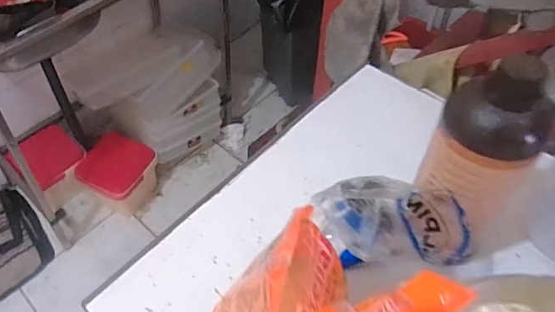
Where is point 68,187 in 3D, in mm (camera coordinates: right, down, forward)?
(-669, 104, 1447)

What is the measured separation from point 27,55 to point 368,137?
80.3 cm

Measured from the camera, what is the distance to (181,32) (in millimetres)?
1638

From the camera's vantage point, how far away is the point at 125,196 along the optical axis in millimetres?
1431

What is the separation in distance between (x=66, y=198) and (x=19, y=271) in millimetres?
252

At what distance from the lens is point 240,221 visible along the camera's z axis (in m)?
0.57

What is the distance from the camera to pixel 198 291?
0.52 metres

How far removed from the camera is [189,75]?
56.71 inches

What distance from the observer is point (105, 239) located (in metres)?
1.44

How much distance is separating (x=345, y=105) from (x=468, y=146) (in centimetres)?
28.4

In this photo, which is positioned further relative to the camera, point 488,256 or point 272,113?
point 272,113

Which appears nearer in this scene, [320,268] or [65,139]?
[320,268]

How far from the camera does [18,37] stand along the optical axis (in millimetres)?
963

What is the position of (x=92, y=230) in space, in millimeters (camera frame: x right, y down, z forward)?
(-591, 237, 1456)

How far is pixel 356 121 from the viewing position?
679 millimetres

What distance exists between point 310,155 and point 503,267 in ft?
0.80

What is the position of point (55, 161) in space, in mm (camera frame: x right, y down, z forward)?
(-727, 19, 1465)

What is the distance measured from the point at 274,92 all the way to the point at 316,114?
1.19 meters

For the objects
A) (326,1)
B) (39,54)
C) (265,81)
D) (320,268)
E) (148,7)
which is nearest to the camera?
(320,268)

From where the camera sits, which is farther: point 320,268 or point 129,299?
point 129,299

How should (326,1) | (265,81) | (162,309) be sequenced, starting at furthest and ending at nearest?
1. (265,81)
2. (326,1)
3. (162,309)

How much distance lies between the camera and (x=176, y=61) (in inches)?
55.32

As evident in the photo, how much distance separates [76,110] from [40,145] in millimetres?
165
